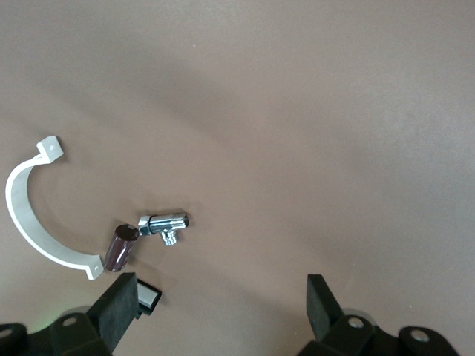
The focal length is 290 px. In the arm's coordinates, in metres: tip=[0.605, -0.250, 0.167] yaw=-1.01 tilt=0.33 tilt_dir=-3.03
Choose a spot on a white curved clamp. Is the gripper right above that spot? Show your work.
White curved clamp: at (30, 223)
Going straight down, the gripper lands at: (252, 179)
Offset right in the picture ≈ -0.306 m
Offset up in the picture ≈ -0.075 m
Picture right, in the arm's axes = (cos(yaw), sin(yaw)) = (cos(-1.01), sin(-1.01)) = (0.532, -0.847)
Picture up, in the arm's axes = (-sin(yaw), cos(yaw)) = (0.847, 0.532)
Move = offset right × picture right + offset up × picture up = -0.306 × (0.532, -0.847) + (-0.075) × (0.847, 0.532) = (-0.226, 0.219) m
Goal = tip + move = (0.605, -0.250) + (-0.226, 0.219) = (0.379, -0.031) m
Length of the move = √((-0.226)² + 0.219²) = 0.315 m
Lined up (within 0.02 m)? 0.315 ≥ 0.02, so no
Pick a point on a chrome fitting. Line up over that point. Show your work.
Chrome fitting: at (167, 223)
Going straight down, the gripper lands at: (252, 179)
Offset right in the picture ≈ -0.101 m
Offset up in the picture ≈ -0.055 m
Picture right, in the arm's axes = (cos(yaw), sin(yaw)) = (cos(-1.01), sin(-1.01)) = (0.532, -0.847)
Picture up, in the arm's axes = (-sin(yaw), cos(yaw)) = (0.847, 0.532)
Move = offset right × picture right + offset up × picture up = -0.101 × (0.532, -0.847) + (-0.055) × (0.847, 0.532) = (-0.100, 0.056) m
Goal = tip + move = (0.605, -0.250) + (-0.100, 0.056) = (0.505, -0.194) m
Length of the move = √((-0.100)² + 0.056²) = 0.115 m
Already lined up (within 0.02 m)? 0.115 ≥ 0.02, so no
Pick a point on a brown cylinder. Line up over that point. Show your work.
Brown cylinder: at (119, 248)
Going straight down, the gripper lands at: (252, 179)
Offset right in the picture ≈ -0.166 m
Offset up in the picture ≈ -0.091 m
Picture right, in the arm's axes = (cos(yaw), sin(yaw)) = (cos(-1.01), sin(-1.01)) = (0.532, -0.847)
Picture up, in the arm's axes = (-sin(yaw), cos(yaw)) = (0.847, 0.532)
Move = offset right × picture right + offset up × picture up = -0.166 × (0.532, -0.847) + (-0.091) × (0.847, 0.532) = (-0.165, 0.092) m
Goal = tip + move = (0.605, -0.250) + (-0.165, 0.092) = (0.440, -0.158) m
Length of the move = √((-0.165)² + 0.092²) = 0.189 m
Already lined up (within 0.02 m)? 0.189 ≥ 0.02, so no
